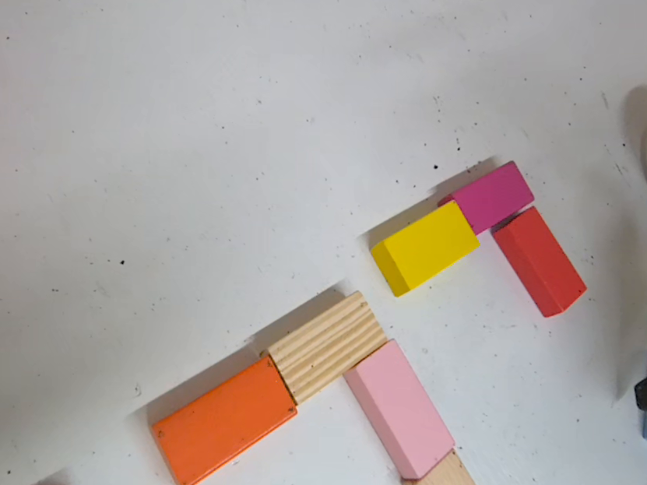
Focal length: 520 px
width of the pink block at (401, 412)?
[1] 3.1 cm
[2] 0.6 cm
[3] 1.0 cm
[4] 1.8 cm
1
